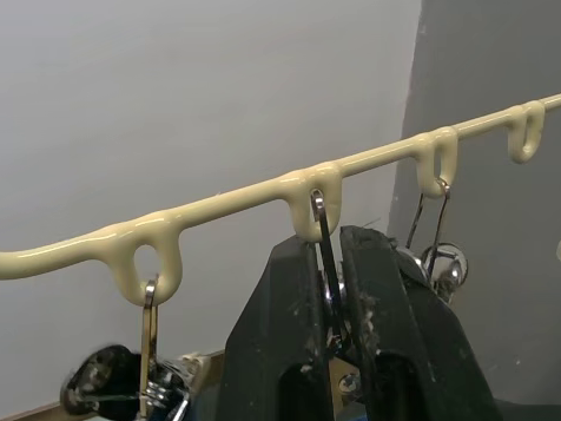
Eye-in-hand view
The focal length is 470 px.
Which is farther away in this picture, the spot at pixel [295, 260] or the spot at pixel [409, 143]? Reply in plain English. Looks like the spot at pixel [409, 143].
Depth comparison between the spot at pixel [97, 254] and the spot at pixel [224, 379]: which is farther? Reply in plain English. The spot at pixel [97, 254] is further away.
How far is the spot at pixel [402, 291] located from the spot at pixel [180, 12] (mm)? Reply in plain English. approx 765 millimeters
